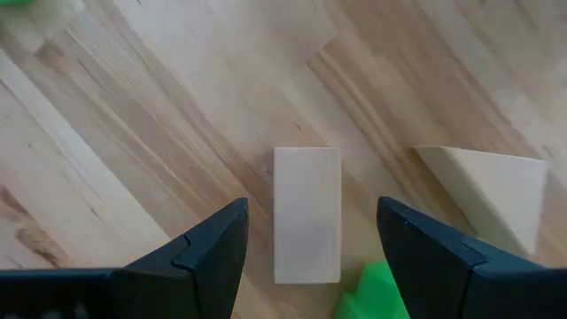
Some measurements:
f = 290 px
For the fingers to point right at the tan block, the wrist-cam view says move down.
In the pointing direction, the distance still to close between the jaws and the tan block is 1.3in.
